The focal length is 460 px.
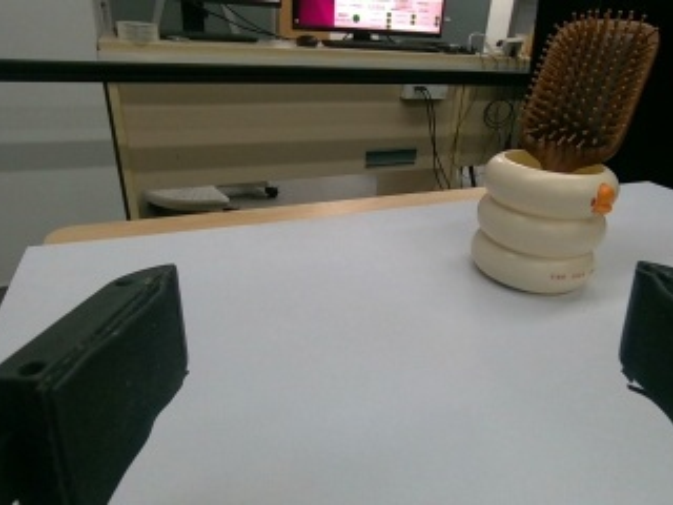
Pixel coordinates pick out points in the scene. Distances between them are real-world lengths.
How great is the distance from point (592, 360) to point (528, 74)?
1354mm

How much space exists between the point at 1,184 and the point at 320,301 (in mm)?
1260

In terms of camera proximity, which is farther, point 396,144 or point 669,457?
point 396,144

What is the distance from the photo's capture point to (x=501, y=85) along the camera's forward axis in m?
1.403

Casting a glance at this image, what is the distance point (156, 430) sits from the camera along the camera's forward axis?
232 millimetres

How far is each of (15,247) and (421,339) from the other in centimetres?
138.6

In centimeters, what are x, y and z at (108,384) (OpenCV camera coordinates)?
(-3.3, 1.9, 6.6)

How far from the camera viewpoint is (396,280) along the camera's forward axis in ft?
1.241

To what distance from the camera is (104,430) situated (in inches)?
2.57

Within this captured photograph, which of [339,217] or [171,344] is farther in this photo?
[339,217]

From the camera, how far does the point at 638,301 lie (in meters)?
0.083

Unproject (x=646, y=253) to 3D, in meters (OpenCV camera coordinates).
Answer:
(0.312, 0.001, 0.445)

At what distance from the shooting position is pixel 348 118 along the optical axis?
156.0 centimetres

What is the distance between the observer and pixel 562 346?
304mm

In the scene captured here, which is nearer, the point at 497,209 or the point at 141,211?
the point at 497,209

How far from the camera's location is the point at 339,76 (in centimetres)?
117.9

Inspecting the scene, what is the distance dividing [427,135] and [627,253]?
1.322m

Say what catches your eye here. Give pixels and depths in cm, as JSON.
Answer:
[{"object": "cup", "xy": [541, 224], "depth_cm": 33.8}, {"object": "wooden desk", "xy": [276, 127], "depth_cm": 148.6}]
